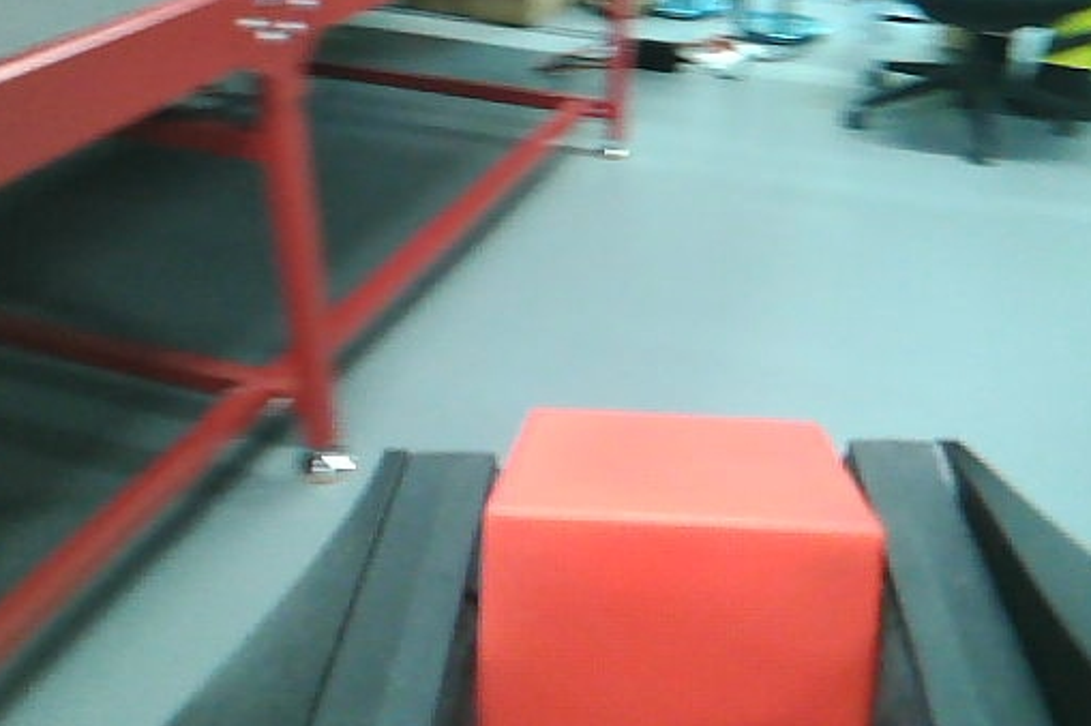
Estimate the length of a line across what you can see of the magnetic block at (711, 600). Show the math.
Physical size ≈ 3.4 cm
Opposite edges: (483, 591), (879, 608)
Size in pixels = √((879 − 483)² + (608 − 591)²) = 396 px
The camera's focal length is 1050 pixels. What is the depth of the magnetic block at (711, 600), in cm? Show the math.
Distance = focal length × physical size / size in pixels = 1050 × 3.4 / 396 = 9.0 cm
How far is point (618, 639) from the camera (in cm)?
9.1
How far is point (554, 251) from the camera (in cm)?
230.3
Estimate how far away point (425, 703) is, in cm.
7.7
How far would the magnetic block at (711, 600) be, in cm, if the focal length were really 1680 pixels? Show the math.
Distance = focal length × physical size / size in pixels = 1680 × 3.4 / 396 = 14.4 cm
